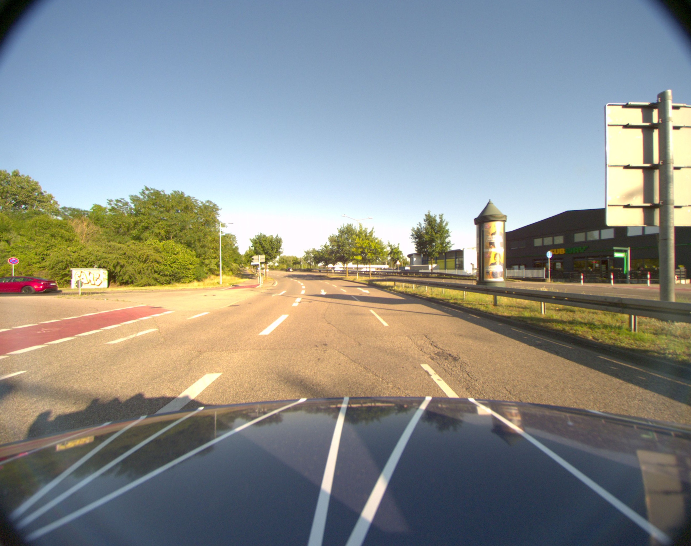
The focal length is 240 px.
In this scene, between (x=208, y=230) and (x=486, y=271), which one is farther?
(x=208, y=230)

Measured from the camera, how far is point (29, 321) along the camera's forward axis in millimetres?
8774

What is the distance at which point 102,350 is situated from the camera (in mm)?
5623

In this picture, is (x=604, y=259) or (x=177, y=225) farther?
(x=177, y=225)

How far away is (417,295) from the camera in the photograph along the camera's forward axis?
548 inches

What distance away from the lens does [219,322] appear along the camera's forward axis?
8717mm

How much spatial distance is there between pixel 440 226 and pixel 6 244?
51.2 meters

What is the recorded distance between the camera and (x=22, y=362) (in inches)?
193

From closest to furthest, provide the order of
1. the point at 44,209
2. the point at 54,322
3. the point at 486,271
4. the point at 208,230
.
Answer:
the point at 54,322 → the point at 486,271 → the point at 208,230 → the point at 44,209

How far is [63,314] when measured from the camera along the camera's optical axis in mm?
10257

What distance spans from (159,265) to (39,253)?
436 inches

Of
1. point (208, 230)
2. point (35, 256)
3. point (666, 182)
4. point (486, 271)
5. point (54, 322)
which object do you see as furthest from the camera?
point (208, 230)

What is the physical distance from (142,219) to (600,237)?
59920 millimetres

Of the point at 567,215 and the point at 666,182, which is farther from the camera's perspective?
the point at 567,215

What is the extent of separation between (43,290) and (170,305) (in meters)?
15.7

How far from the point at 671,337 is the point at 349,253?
124 feet

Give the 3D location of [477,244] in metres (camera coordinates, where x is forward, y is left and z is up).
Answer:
(14.68, -7.90, 1.90)

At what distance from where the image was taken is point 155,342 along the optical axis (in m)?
6.24

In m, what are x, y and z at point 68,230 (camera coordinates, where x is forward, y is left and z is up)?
(29.84, 34.21, 5.58)

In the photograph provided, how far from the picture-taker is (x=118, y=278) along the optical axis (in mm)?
28530

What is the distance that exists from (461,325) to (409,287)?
1229 centimetres

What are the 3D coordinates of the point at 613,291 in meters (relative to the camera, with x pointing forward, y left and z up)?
(14.50, -15.90, -0.94)

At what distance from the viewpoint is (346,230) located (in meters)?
43.7
